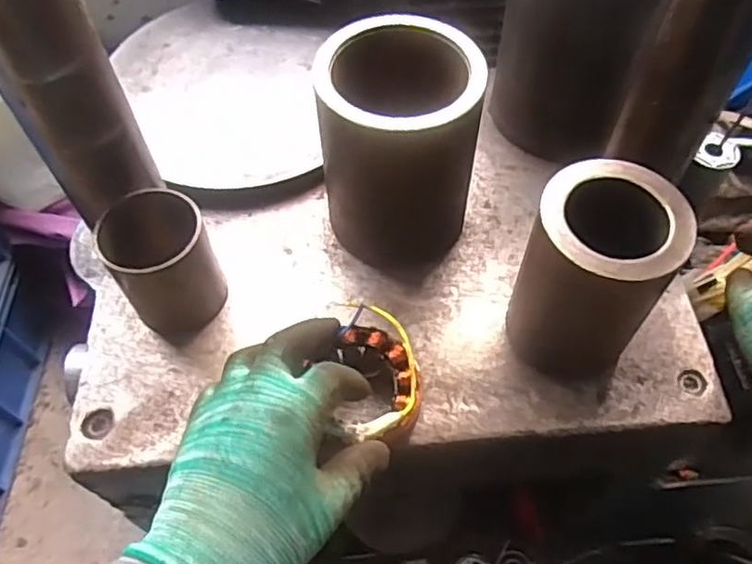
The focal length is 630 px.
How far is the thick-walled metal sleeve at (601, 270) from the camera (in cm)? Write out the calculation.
Edges: (636, 163), (570, 380)
True size ≈ 15.2 cm
Apparent size = √((636 − 570)² + (380 − 163)²) = 227 px
Depth = focal length × true size / apparent size = 630 × 15.2 / 227 = 42.2 cm
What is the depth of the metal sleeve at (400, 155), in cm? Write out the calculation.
Edges: (399, 12), (399, 269)
True size ≈ 19.1 cm
Apparent size = 269 − 12 = 257 px
Depth = focal length × true size / apparent size = 630 × 19.1 / 257 = 46.8 cm
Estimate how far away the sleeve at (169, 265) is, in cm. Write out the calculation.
Edges: (121, 197), (207, 325)
True size ≈ 11.1 cm
Apparent size = √((207 − 121)² + (325 − 197)²) = 154 px
Depth = focal length × true size / apparent size = 630 × 11.1 / 154 = 45.4 cm
